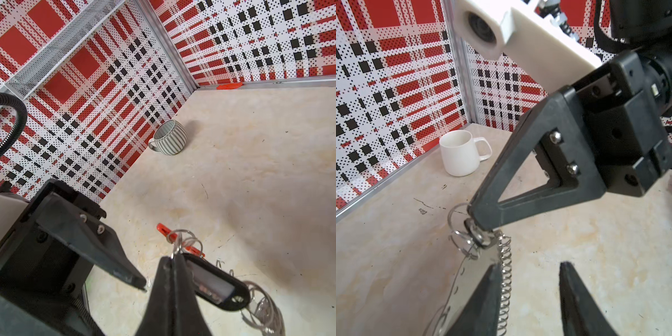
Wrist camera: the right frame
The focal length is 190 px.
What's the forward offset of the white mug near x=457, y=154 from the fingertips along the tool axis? Still 0.366 m.
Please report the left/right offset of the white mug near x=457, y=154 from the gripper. It's 0.171 m left.
